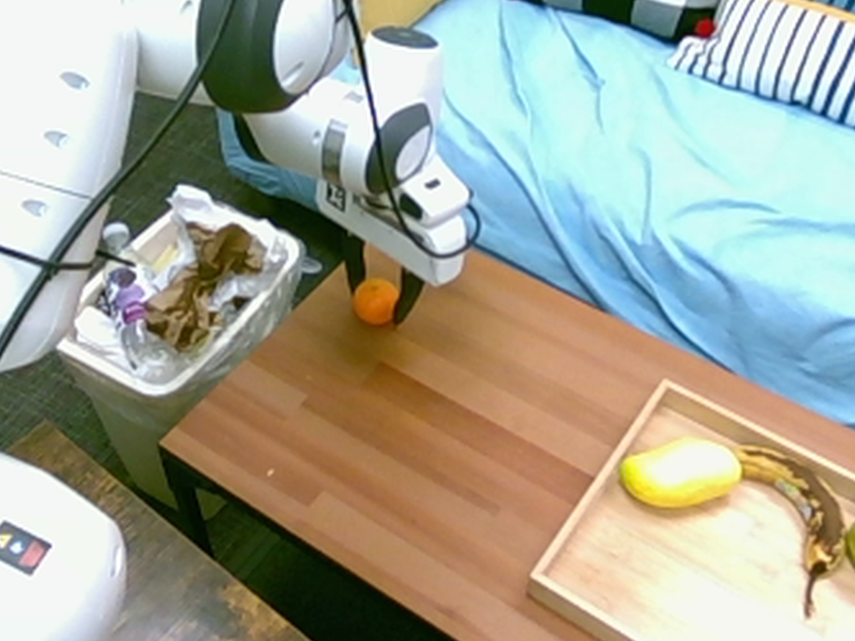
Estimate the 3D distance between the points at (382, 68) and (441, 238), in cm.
19.4
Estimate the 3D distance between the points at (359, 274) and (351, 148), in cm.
31.1
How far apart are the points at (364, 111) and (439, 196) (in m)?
0.152
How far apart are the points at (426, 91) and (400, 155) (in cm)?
9.0
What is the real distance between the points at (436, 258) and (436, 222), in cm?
3.9
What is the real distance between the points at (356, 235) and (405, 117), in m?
0.261
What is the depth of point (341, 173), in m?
0.976
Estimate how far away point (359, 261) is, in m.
1.234
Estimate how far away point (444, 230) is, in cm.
108.4
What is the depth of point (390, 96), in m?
0.972
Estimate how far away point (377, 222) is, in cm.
114.9
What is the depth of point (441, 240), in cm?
108.3
